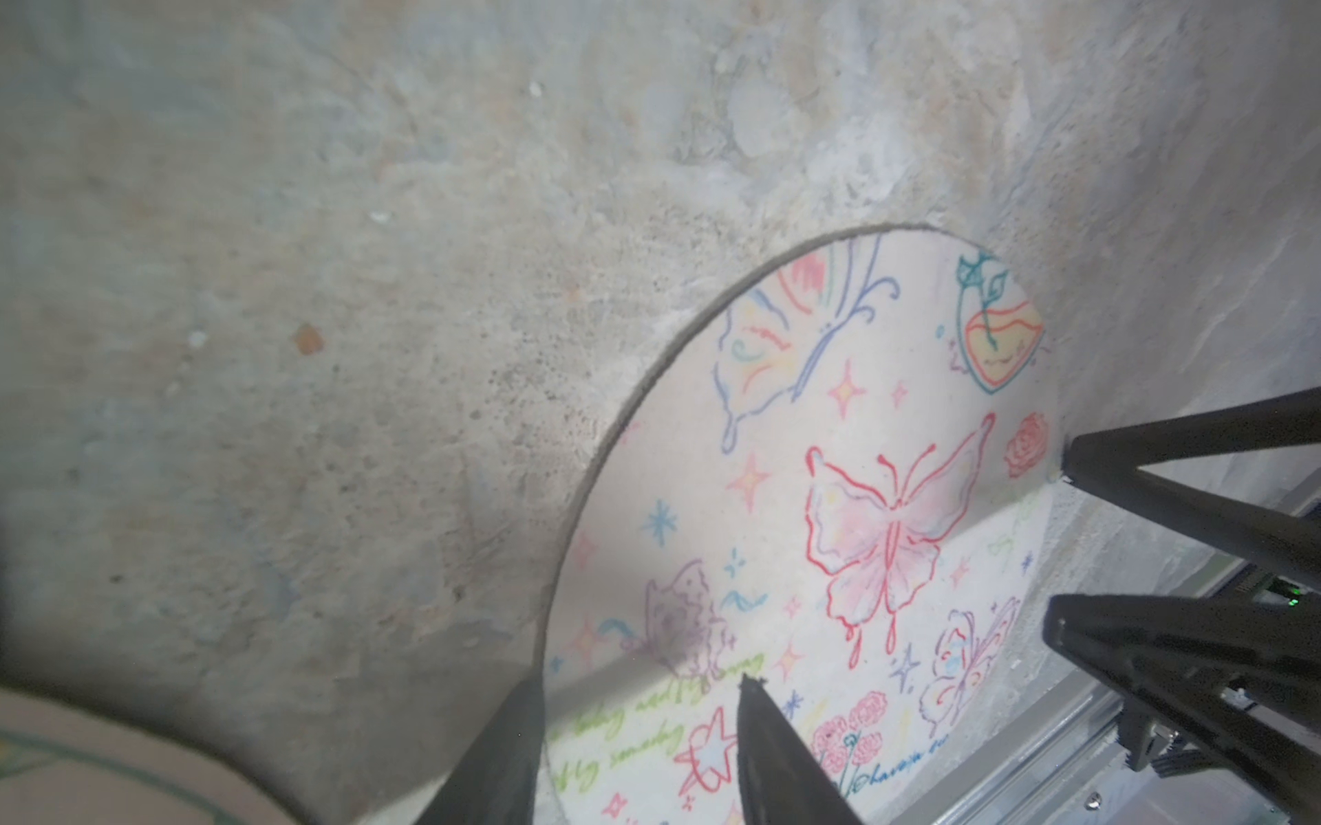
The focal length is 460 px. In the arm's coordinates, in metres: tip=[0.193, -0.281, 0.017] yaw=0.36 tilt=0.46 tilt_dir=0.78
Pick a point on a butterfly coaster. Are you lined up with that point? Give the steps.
Butterfly coaster: pixel (809, 531)
Going straight down, the gripper lands at: (635, 660)
Error right in the image ≈ 0.045 m
Error up in the image ≈ 0.020 m
Image right, in the arm's axes = (cos(yaw), sin(yaw)) = (cos(0.36), sin(0.36)) = (0.936, 0.352)
Image up, in the arm's axes = (-sin(yaw), cos(yaw)) = (-0.352, 0.936)
Move = error right · image right + error up · image up = 0.045 · (0.936, 0.352) + 0.020 · (-0.352, 0.936) = (0.035, 0.035) m
New position = tip + move = (0.193, -0.281) + (0.035, 0.035) = (0.228, -0.246) m
Distance to move = √(0.035² + 0.035²) = 0.049 m
Lined up (within 0.02 m)? 0.049 ≥ 0.02, so no
